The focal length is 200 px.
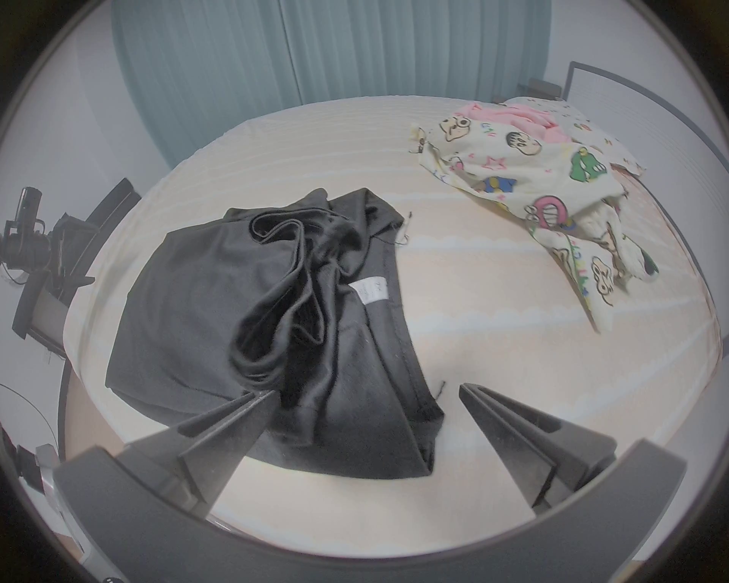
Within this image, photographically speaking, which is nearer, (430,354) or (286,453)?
(286,453)

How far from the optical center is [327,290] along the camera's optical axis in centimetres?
12.9

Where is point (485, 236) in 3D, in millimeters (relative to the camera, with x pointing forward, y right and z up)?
(170, 119, 54)

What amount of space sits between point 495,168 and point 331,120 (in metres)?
0.544

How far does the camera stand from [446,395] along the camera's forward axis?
0.347 ft

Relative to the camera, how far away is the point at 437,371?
115mm

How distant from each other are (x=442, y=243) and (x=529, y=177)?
0.400 feet

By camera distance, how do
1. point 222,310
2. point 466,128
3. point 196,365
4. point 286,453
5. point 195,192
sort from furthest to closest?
1. point 195,192
2. point 466,128
3. point 222,310
4. point 196,365
5. point 286,453

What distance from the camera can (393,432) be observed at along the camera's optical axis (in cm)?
8.9

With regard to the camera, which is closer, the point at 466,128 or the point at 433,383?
the point at 433,383

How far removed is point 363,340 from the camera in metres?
0.119

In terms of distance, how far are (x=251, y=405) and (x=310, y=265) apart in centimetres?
9.6

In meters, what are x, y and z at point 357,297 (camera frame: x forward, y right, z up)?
(0.141, -0.005, -0.004)

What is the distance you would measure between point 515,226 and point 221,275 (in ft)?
0.983

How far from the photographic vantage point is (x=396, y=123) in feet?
1.286

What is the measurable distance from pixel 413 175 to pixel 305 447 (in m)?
0.300

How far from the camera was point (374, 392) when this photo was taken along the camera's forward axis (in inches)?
4.00

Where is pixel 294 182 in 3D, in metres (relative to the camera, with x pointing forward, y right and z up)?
(0.257, -0.102, 0.161)

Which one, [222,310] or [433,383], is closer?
[433,383]

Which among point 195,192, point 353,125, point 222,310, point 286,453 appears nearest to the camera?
point 286,453

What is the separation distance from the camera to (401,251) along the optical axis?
0.168 metres

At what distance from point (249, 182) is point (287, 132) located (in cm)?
31.3

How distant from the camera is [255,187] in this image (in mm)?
269
